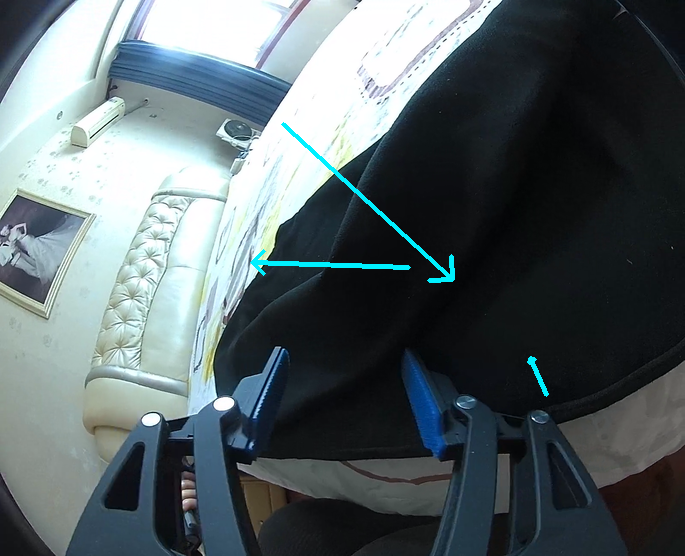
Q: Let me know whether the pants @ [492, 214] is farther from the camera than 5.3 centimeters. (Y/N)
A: Y
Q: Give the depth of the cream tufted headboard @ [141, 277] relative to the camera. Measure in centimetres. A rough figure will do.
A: 106
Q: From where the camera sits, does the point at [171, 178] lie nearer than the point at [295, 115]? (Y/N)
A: N
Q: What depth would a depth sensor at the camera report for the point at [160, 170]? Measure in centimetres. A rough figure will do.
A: 170
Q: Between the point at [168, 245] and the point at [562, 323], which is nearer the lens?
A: point at [562, 323]
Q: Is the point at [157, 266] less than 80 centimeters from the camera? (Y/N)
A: N
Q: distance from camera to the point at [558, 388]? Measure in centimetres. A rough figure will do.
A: 6
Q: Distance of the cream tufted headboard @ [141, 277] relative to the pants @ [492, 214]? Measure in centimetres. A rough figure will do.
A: 149
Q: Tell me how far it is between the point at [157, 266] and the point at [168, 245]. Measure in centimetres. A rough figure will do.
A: 15
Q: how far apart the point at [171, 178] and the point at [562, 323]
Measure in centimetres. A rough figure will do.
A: 209
